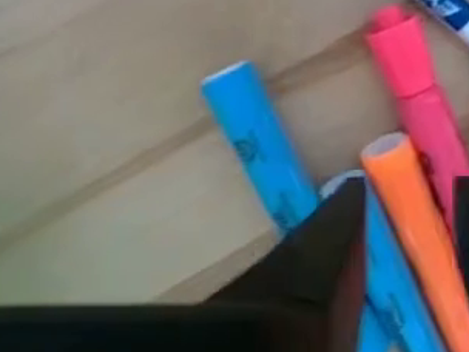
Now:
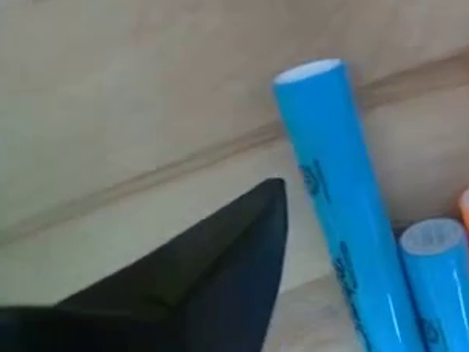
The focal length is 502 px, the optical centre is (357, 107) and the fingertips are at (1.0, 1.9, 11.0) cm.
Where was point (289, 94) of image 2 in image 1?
[214, 91]
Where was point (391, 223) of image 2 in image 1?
[313, 180]
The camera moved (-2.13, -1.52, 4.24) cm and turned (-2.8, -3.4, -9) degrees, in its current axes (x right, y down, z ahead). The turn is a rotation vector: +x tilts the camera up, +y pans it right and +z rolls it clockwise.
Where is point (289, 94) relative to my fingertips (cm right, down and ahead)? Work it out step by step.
In image 1: (214, 91)
Lens distortion: small
Corrected for the turn = (214, 91) rotated by (2.8, 3.4, 9) degrees = (251, 47)
Disparity in y = 47 - 94 = -47 px
Pixels from centre = 47 - 107 = -60 px
Depth = (focal length * move down - pixels from centre * move ahead) / disparity = (502 * (-1.52) - (-60) * 4.24) / (-47) = (-763.04 - (-254.4)) / (-47) = -508.64 / (-47) = 10.8 cm
Right of the camera = (x - centre x) * depth / focal length = (289 - 357) * 10.8 / 502 = -1.5 cm
Down from the camera = (y - centre y) * depth / focal length = (94 - 107) * 10.8 / 502 = -0.3 cm
Offset = (right, down, depth) - fingertips = (-1.5, -0.3, 10.8) - (1.0, 1.9, 11.0) = (-2.5, -2.2, -0.2) cm
Between the fingers? no
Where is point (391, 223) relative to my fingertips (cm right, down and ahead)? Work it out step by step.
In image 1: (313, 180)
Lens distortion: small
Corrected for the turn = (313, 180) rotated by (2.8, 3.4, 9) degrees = (334, 150)
Disparity in y = 150 - 223 = -73 px
Pixels from centre = 150 - 107 = 43 px
Depth = (focal length * move down - pixels from centre * move ahead) / disparity = (502 * (-1.52) - 43 * 4.24) / (-73) = (-763.04 - 182.32) / (-73) = -945.36 / (-73) = 13.0 cm
Right of the camera = (x - centre x) * depth / focal length = (391 - 357) * 13.0 / 502 = 0.9 cm
Down from the camera = (y - centre y) * depth / focal length = (223 - 107) * 13.0 / 502 = 3.0 cm
Offset = (right, down, depth) - fingertips = (0.9, 3.0, 13.0) - (1.0, 1.9, 11.0) = (-0.1, 1.1, 2.0) cm
Between the fingers? maybe
